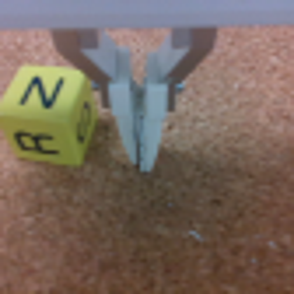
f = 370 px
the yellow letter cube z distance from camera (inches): 7
